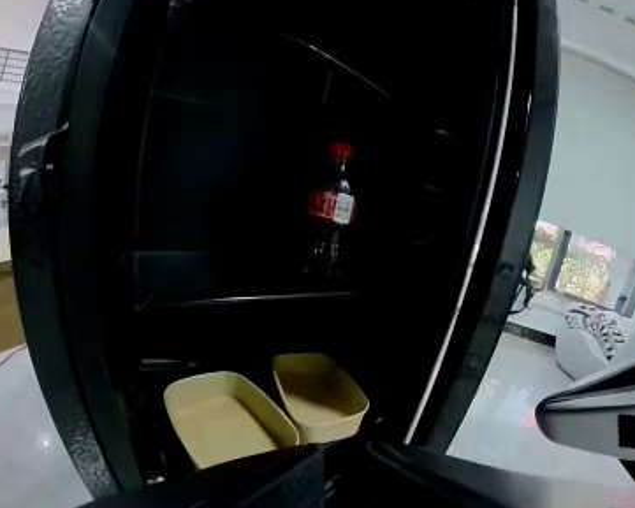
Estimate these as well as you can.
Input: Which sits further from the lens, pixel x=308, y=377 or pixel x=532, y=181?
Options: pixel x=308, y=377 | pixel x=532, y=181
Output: pixel x=308, y=377
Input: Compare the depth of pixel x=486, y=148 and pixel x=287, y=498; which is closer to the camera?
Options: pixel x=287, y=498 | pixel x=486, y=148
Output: pixel x=287, y=498
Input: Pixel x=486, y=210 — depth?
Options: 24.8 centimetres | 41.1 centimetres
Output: 24.8 centimetres
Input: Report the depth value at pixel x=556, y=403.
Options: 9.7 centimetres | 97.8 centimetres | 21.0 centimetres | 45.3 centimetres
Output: 9.7 centimetres
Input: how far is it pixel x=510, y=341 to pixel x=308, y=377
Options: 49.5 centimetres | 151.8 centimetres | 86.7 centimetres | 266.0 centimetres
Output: 151.8 centimetres
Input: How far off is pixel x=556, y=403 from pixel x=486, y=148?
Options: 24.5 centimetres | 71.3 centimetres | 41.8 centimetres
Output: 24.5 centimetres
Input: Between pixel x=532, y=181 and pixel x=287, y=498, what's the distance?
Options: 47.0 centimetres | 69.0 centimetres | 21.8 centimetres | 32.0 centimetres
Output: 32.0 centimetres
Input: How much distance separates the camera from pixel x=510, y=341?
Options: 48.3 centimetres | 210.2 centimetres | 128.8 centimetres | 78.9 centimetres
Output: 128.8 centimetres
